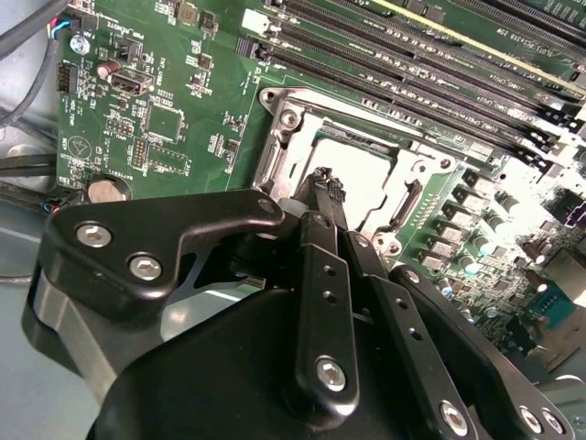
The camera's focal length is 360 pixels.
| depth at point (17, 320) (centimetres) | 16.7 |
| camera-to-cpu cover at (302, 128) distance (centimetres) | 17.0 |
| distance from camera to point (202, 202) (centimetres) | 10.2 |
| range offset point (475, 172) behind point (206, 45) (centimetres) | 2.4 |
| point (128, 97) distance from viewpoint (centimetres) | 17.3 |
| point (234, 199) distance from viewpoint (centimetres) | 11.1 |
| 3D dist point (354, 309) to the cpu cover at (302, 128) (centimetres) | 9.6 |
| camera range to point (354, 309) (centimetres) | 10.4 |
